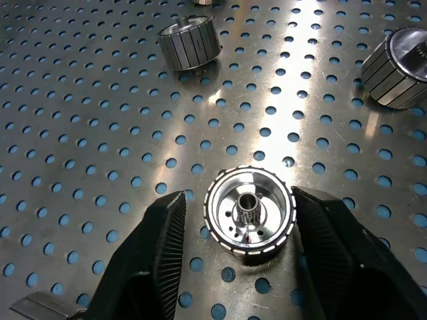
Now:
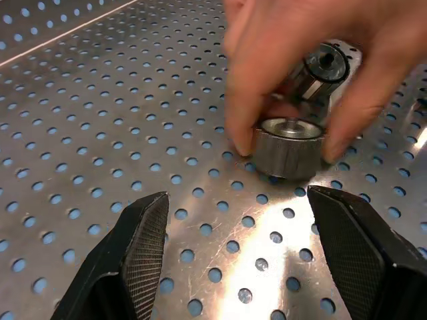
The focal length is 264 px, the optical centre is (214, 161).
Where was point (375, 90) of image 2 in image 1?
out of view
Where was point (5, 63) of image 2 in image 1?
out of view
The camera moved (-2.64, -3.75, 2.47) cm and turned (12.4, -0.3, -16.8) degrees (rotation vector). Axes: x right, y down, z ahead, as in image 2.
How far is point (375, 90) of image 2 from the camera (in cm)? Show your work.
Match in image 1: out of view, so can't triangulate
Depth ≈ 11.6 cm
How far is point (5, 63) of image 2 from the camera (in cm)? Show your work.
Match in image 1: out of view, so can't triangulate
Depth ≈ 24.8 cm
